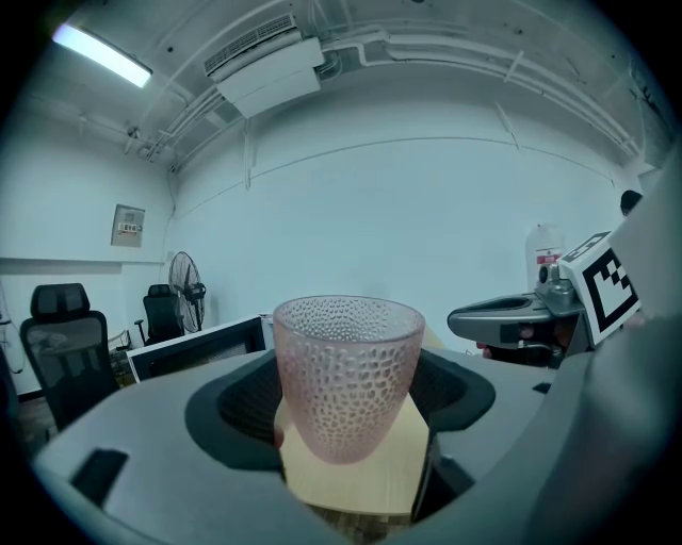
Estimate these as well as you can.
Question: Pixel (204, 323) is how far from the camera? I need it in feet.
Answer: 5.0 feet

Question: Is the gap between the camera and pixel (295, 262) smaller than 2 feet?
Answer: No

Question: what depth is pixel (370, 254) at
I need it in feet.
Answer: 3.7 feet

